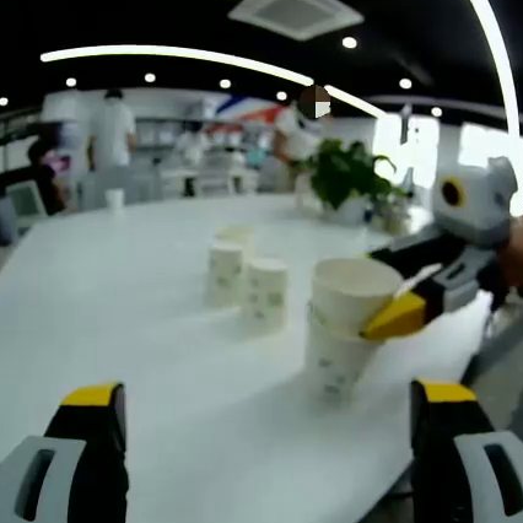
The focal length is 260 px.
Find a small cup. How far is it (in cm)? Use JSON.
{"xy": [225, 267], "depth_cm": 34.7}
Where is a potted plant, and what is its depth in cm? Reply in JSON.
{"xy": [348, 185], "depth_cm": 81.3}
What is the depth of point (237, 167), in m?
3.253
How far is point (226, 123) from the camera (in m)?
5.008
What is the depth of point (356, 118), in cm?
524.0
